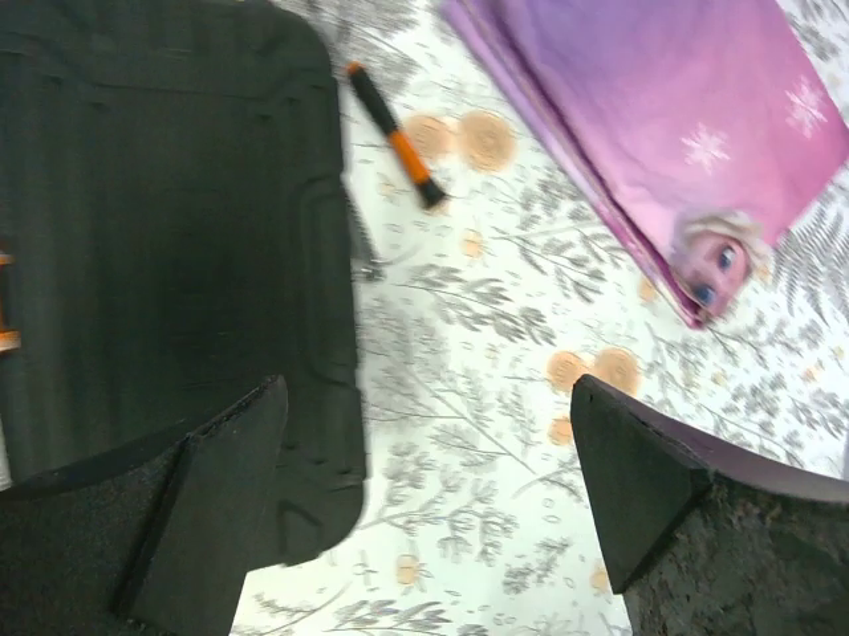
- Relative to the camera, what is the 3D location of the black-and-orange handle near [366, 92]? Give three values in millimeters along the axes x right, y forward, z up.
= (-36, 300, 135)
